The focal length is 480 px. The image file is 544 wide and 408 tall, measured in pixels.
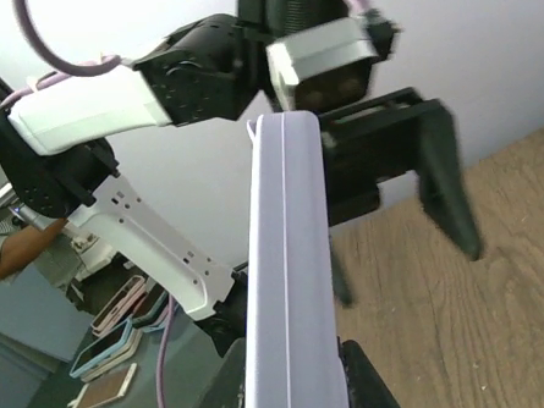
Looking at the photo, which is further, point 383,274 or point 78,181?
point 383,274

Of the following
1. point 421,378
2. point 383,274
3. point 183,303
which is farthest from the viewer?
point 383,274

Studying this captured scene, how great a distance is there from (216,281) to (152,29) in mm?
405

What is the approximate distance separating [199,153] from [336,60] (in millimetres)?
656

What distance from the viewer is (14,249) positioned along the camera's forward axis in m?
1.596

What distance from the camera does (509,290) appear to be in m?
0.508

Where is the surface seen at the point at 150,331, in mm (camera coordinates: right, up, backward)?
(-241, -256, -973)

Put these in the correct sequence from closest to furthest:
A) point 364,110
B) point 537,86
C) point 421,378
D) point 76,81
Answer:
1. point 364,110
2. point 76,81
3. point 421,378
4. point 537,86

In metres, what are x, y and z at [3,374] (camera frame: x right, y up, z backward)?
(-1.740, -1.106, -3.191)

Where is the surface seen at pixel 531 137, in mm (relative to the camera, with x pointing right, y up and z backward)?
(383, 99, -679)

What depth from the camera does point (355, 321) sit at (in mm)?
631

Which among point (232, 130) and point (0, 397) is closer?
point (232, 130)

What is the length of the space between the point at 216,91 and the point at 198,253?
0.931 ft

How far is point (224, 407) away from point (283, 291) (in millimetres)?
21

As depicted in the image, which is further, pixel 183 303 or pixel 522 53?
pixel 522 53

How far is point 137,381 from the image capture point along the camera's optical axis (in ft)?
2.882

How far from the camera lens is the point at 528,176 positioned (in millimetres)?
622

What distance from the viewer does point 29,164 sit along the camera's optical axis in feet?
1.551

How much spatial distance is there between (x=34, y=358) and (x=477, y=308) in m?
3.502

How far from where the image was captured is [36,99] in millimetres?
437

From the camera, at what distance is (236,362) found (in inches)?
3.29

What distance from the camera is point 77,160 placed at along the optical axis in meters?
0.505

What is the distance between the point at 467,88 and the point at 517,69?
7.8cm
